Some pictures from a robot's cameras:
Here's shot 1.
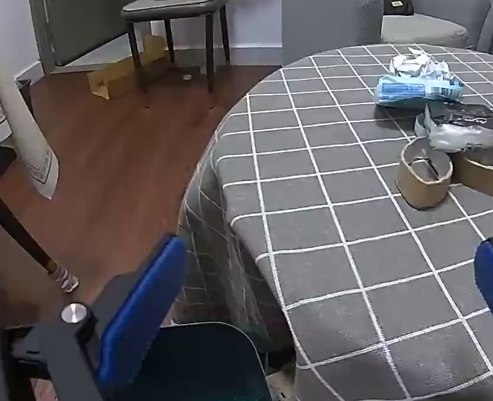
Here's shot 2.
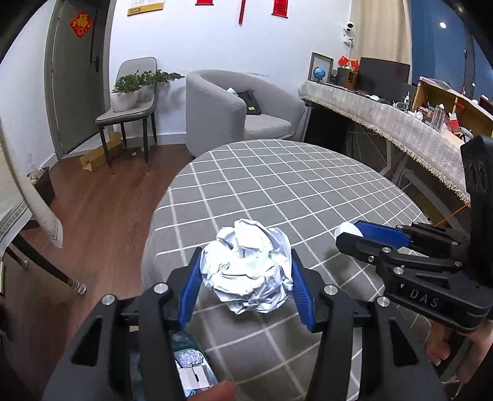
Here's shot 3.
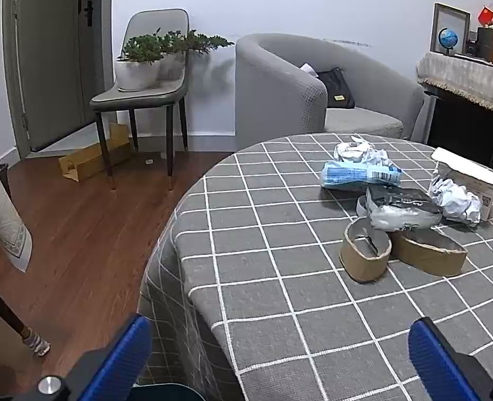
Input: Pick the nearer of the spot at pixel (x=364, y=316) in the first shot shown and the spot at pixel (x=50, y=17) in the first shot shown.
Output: The spot at pixel (x=364, y=316) in the first shot shown
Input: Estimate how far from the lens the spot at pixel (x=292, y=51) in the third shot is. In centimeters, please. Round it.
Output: Approx. 143 cm
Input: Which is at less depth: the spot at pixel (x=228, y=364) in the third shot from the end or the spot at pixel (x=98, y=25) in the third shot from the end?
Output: The spot at pixel (x=228, y=364) in the third shot from the end
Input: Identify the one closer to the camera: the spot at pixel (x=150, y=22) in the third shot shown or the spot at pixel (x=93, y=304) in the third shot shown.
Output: The spot at pixel (x=93, y=304) in the third shot shown
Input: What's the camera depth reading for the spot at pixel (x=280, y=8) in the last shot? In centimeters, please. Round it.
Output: Approx. 146 cm
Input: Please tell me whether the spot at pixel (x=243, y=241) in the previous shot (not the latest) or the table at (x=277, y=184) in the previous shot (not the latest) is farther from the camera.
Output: The table at (x=277, y=184) in the previous shot (not the latest)
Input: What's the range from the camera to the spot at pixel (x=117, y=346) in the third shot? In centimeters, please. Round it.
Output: Approx. 8 cm
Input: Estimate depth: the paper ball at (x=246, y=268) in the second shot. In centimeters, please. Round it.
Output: Approx. 9 cm
